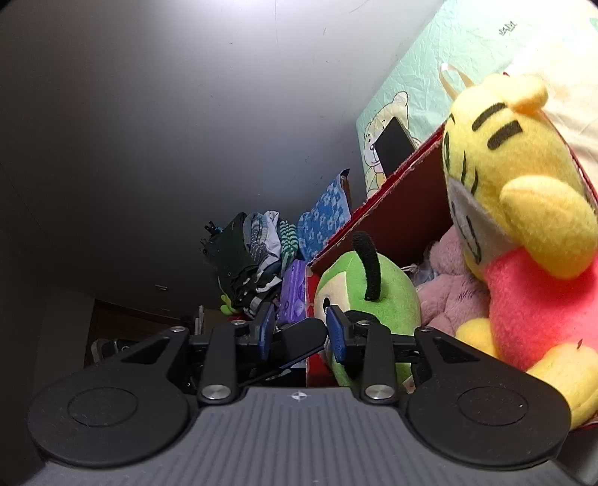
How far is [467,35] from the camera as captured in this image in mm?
281

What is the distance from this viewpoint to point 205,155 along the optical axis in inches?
26.81

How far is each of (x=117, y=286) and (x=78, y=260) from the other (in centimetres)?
32.1

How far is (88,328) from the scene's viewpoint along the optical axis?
73.51 inches

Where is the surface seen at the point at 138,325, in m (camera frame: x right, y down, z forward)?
(-1.413, 0.709, 2.042)

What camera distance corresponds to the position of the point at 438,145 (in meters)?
0.177

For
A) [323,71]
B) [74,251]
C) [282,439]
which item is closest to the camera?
[282,439]

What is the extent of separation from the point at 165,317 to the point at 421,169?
2.079 metres

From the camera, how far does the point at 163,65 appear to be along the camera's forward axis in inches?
17.84

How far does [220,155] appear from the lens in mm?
684

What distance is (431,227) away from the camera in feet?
0.825

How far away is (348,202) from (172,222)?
649mm

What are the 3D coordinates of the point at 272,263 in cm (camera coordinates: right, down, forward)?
(-7.4, 5.0, 69.9)

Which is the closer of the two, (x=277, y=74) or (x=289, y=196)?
(x=277, y=74)

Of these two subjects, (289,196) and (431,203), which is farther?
(289,196)

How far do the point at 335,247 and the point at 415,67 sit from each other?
1.281 ft

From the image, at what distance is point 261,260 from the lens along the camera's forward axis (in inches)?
27.57

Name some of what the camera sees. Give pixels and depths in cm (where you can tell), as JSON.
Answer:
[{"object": "tiger", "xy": [516, 180]}, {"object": "green plush", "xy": [370, 295]}, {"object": "purple pack", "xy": [293, 292], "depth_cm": 58.9}, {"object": "box wall", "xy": [404, 209], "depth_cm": 23.7}]
